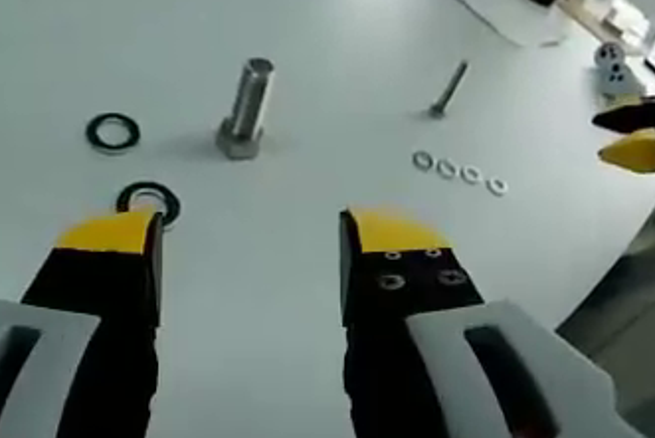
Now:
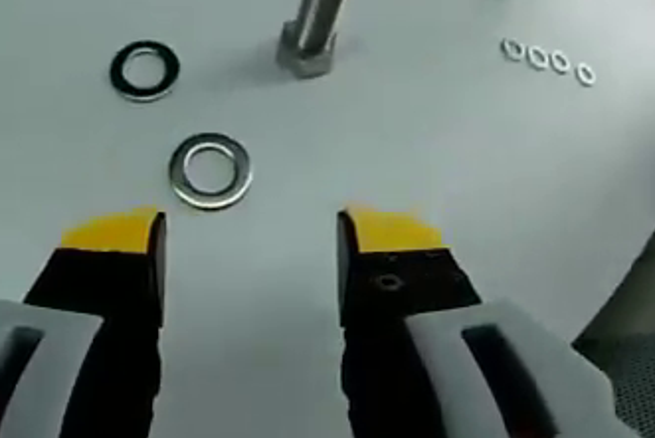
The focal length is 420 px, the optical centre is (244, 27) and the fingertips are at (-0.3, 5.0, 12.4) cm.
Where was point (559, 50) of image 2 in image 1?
[472, 165]
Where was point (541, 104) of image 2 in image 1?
[448, 206]
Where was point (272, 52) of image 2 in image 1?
[212, 137]
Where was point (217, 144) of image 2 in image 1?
[156, 192]
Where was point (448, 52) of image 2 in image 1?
[362, 157]
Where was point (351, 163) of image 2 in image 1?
[272, 228]
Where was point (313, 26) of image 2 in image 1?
[244, 119]
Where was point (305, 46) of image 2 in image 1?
[238, 134]
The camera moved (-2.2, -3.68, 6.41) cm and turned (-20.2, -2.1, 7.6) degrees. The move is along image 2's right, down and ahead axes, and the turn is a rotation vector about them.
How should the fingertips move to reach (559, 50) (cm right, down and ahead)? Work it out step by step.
Match in image 1: (472, 165)
Lens distortion: too large to triangulate
Depth by eye ≈ 24.6 cm
Right of the camera ≈ 23.3 cm
Down from the camera ≈ 1.7 cm
Offset = (right, down, depth) - fingertips = (23.3, 1.7, 24.6) - (-0.3, 5.0, 12.4) = (23.6, -3.3, 12.2) cm
Between the fingers? no
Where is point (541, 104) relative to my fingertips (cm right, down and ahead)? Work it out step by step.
Match in image 1: (448, 206)
Lens distortion: too large to triangulate
Depth by eye ≈ 21.6 cm
Right of the camera ≈ 19.0 cm
Down from the camera ≈ 4.9 cm
Offset = (right, down, depth) - fingertips = (19.0, 4.9, 21.6) - (-0.3, 5.0, 12.4) = (19.3, -0.1, 9.2) cm
Between the fingers? no
